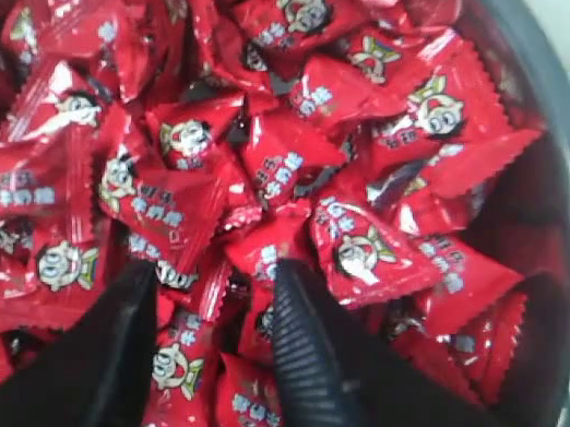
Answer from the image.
How would you describe where the red candies at (188, 150) is, relative to the fingers, on all three gripper axes?
Head 0.007 metres to the left, 0.022 metres up and 0.035 metres forward.
